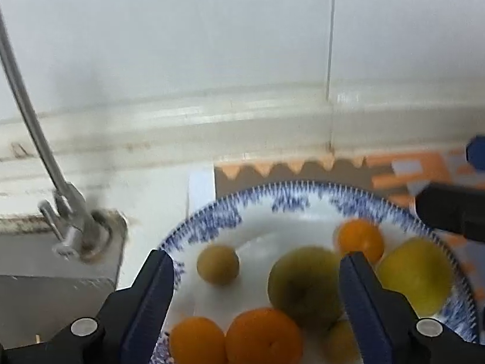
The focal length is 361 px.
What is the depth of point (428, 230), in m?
0.238
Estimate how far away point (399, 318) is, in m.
0.081
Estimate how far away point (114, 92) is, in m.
0.296
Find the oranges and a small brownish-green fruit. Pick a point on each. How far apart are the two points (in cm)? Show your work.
Oranges: pixel (263, 343), depth ≈ 16.0 cm
Small brownish-green fruit: pixel (219, 264), depth ≈ 21.9 cm
Offset in the image plane ≈ 3.6 cm
Depth offset = 21.9 - 16.0 = 5.9 cm
Total distance = √(offset in the image plane² + depth offset²) = √(3.6² + 5.9²) = 6.9 cm
